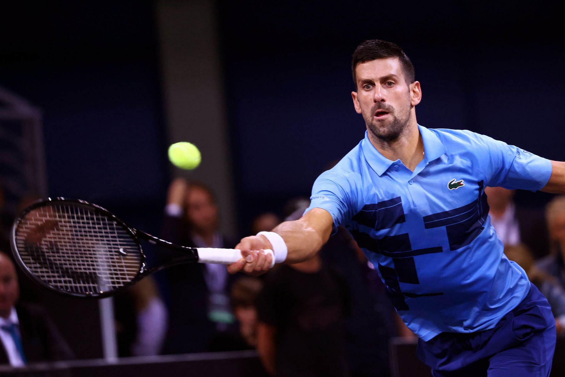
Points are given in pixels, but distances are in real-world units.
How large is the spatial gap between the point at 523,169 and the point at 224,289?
5.23 meters

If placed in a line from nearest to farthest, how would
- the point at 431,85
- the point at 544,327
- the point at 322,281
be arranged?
1. the point at 544,327
2. the point at 322,281
3. the point at 431,85

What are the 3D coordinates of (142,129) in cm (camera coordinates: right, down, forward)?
(-171, -73, 1692)

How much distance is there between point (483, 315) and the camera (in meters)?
5.27

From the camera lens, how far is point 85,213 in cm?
572

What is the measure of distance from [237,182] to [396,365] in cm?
846

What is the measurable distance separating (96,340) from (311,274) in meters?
1.98

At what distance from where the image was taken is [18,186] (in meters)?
14.8

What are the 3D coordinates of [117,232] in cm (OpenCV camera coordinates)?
(-70, 19, 589)

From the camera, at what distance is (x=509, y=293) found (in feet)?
17.6

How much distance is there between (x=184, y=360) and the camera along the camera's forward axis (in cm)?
938

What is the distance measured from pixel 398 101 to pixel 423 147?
26 centimetres

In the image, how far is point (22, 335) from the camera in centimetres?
868

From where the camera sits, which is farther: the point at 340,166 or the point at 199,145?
the point at 199,145

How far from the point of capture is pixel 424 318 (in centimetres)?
542

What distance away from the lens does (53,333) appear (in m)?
8.95

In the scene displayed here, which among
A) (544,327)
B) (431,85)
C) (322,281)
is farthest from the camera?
(431,85)

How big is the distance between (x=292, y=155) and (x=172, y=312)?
24.0 ft

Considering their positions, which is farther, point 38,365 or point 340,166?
point 38,365

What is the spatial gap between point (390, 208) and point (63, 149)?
40.4 feet

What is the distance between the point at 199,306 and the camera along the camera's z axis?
10016mm

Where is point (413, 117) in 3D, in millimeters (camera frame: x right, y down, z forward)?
(518, -281, 5477)

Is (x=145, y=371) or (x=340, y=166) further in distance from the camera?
(x=145, y=371)
